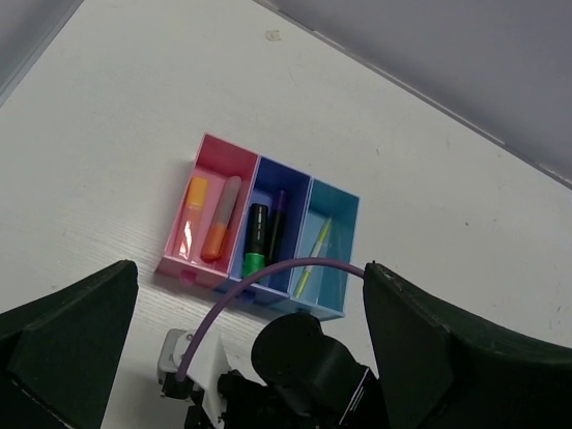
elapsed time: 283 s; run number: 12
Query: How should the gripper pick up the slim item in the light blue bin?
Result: Pinch it gently around the middle.
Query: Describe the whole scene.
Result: Three colored bins sit side by side on a pale surface, each holding one or two markers or pens. The dark fingers of a gripper come in from the bottom corners, and a purple cable curves between them. The surface around the bins is mostly clear.
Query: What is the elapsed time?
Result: The elapsed time is 283 s.
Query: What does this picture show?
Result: A robot gripper is above a pale surface where pink, dark blue and light blue bins hold markers and a pen.
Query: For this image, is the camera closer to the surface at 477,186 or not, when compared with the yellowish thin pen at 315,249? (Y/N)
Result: N
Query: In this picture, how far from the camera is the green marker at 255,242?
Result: 20.8 inches
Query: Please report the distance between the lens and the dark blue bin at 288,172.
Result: 21.2 inches
